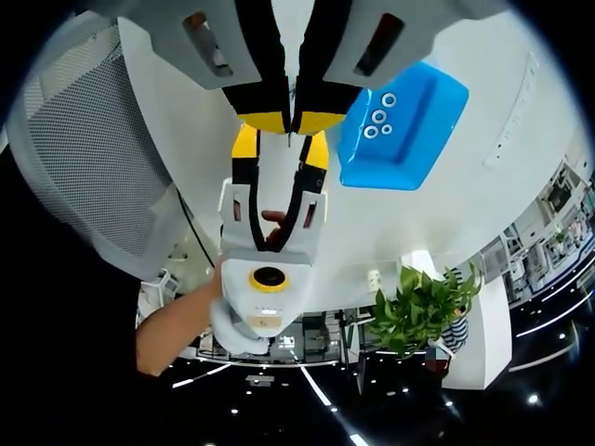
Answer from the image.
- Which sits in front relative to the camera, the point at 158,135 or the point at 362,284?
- The point at 158,135 is closer to the camera.
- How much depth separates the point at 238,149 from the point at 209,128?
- Estimated 2.4 in.
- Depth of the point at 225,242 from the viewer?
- Depth: 6.8 in.
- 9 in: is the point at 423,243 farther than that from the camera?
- Yes
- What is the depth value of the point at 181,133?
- It's 8.1 in away.
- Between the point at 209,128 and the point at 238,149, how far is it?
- Roughly 4.0 in.
